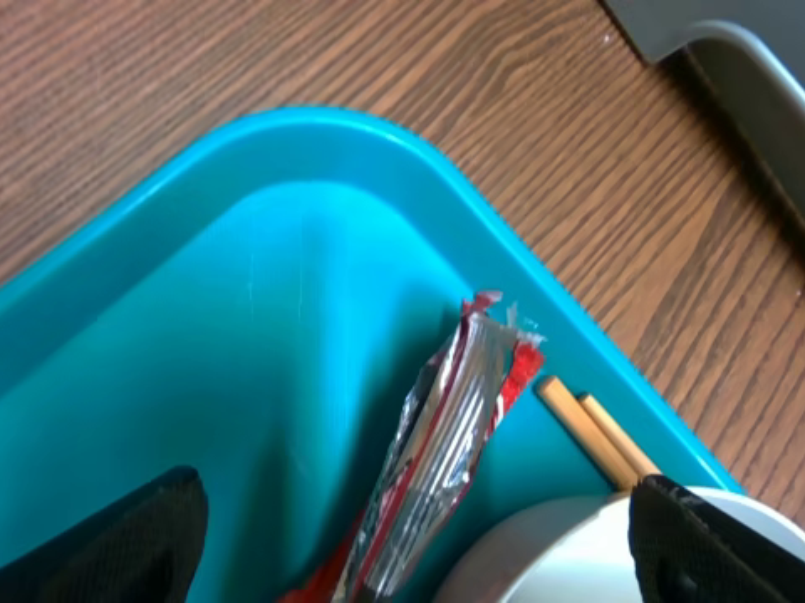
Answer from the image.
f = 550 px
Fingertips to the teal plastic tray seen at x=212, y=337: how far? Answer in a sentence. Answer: The distance separating the teal plastic tray seen at x=212, y=337 from the fingertips is 2.9 inches.
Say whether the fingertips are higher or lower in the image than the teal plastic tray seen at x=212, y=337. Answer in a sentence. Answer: In the image, the fingertips appear lower than the teal plastic tray seen at x=212, y=337.
